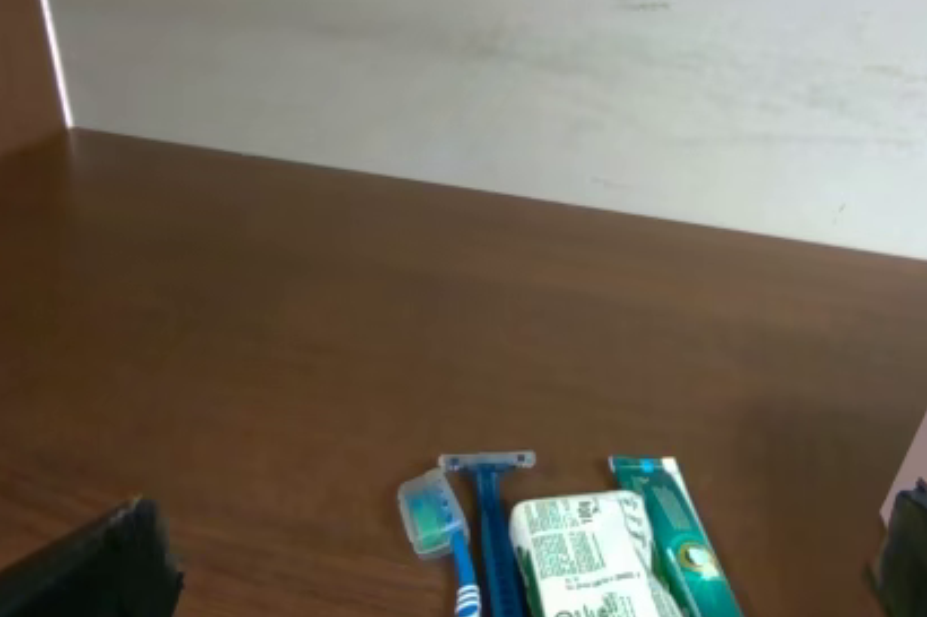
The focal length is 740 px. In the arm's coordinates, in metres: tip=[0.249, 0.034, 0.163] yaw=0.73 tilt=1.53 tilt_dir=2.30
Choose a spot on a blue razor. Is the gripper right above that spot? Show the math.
Blue razor: pixel (482, 464)
Where the gripper would land: below the image
Gap right in the image ≈ -0.006 m
Gap up in the image ≈ 0.194 m
Image right, in the arm's axes = (cos(yaw), sin(yaw)) = (cos(0.73), sin(0.73)) = (0.745, 0.667)
Image up, in the arm's axes = (-sin(yaw), cos(yaw)) = (-0.667, 0.745)
Move = gap right × image right + gap up × image up = -0.006 × (0.745, 0.667) + 0.194 × (-0.667, 0.745) = (-0.134, 0.141) m
Goal = tip + move = (0.249, 0.034) + (-0.134, 0.141) = (0.115, 0.175) m
Length of the move = √((-0.134)² + 0.141²) = 0.195 m
Lined up (within 0.02 m)? 0.195 ≥ 0.02, so no
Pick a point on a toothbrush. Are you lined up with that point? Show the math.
Toothbrush: pixel (432, 518)
Where the gripper would land: below the image
Gap right in the image ≈ -0.025 m
Gap up in the image ≈ 0.157 m
Image right, in the arm's axes = (cos(yaw), sin(yaw)) = (cos(0.73), sin(0.73)) = (0.745, 0.667)
Image up, in the arm's axes = (-sin(yaw), cos(yaw)) = (-0.667, 0.745)
Move = gap right × image right + gap up × image up = -0.025 × (0.745, 0.667) + 0.157 × (-0.667, 0.745) = (-0.123, 0.100) m
Goal = tip + move = (0.249, 0.034) + (-0.123, 0.100) = (0.126, 0.134) m
Length of the move = √((-0.123)² + 0.100²) = 0.159 m
Lined up (within 0.02 m)? 0.159 ≥ 0.02, so no
